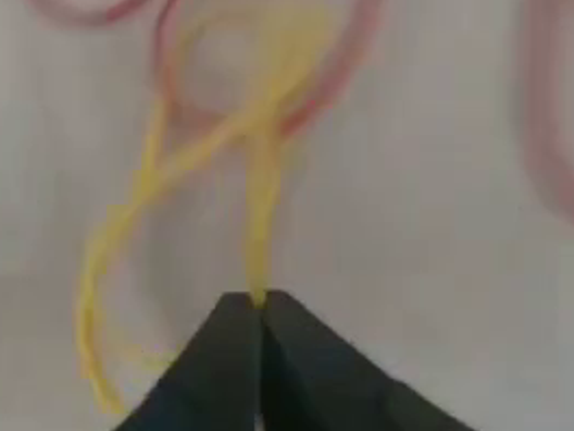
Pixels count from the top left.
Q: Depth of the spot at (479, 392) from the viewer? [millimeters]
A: 142 mm.
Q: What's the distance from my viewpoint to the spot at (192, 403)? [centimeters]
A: 6.8 cm.
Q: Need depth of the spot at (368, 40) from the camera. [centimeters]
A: 13.0 cm.
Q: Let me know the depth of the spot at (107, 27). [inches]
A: 5.0 in.
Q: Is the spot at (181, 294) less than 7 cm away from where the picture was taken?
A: Nope.
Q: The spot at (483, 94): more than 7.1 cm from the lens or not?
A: Yep.
